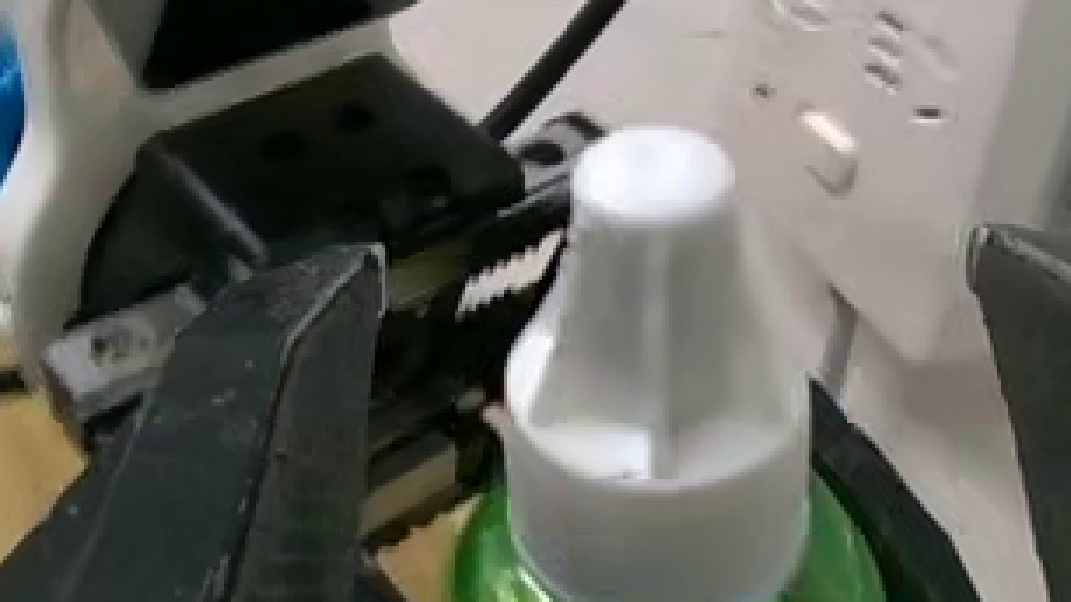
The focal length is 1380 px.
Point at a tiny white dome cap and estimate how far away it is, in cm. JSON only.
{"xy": [656, 404], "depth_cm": 11.7}
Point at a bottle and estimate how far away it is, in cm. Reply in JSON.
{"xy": [663, 589], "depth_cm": 12.1}
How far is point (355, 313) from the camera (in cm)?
9.3
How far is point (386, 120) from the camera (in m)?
0.18
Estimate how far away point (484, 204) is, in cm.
17.0
